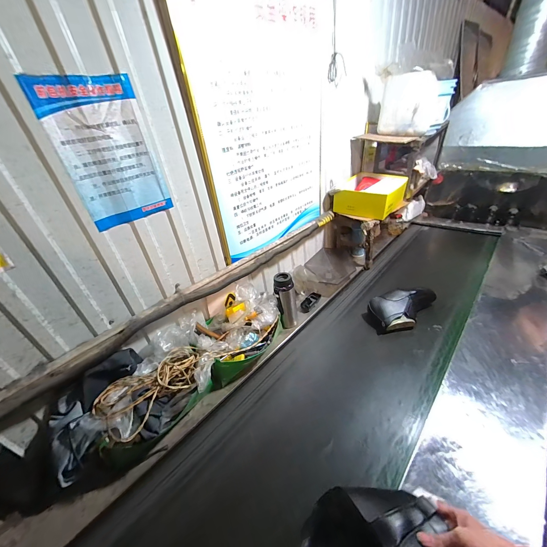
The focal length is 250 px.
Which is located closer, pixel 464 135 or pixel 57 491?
pixel 57 491

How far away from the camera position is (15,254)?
0.518 m

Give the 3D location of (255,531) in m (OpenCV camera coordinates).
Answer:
(-0.040, 0.574, 0.549)

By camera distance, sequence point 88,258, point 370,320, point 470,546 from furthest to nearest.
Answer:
point 370,320
point 88,258
point 470,546

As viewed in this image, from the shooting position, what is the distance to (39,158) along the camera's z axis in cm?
49.3

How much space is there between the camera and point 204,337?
860mm

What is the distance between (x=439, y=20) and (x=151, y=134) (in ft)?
6.114

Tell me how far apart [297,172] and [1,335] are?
1057 millimetres

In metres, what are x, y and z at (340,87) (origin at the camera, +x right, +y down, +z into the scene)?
(0.289, -0.806, 1.064)

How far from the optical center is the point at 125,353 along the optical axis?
72.5 cm

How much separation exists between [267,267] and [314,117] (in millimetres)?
656

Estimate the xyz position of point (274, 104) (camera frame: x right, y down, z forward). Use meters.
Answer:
(0.004, -0.581, 0.847)

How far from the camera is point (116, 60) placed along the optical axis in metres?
0.521

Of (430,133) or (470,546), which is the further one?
(430,133)

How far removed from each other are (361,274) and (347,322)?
1.350 ft

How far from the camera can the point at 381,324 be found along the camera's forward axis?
98.9cm

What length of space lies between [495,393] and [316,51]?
125.5cm

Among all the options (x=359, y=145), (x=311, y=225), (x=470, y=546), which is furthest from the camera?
(x=359, y=145)

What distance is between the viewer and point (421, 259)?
4.459 feet

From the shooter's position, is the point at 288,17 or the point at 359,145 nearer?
the point at 288,17

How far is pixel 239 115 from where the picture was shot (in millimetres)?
763

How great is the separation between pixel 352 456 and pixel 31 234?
911 mm

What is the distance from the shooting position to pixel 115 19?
499mm
